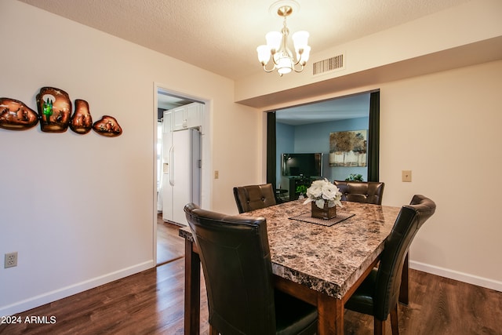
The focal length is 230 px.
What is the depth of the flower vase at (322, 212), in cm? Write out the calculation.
Edge pixels: (311, 210), (336, 210)
Physical size ≈ 17.8 cm
Size in the image = 336 - 311 = 25 px
Depth = focal length · physical size / size in the image = 230 · 17.8 / 25 = 163.8 cm
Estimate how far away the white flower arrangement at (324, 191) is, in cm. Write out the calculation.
Edge pixels: (306, 194), (341, 194)
Physical size ≈ 23.9 cm
Size in the image = 341 - 306 = 35 px
Depth = focal length · physical size / size in the image = 230 · 23.9 / 35 = 157.1 cm
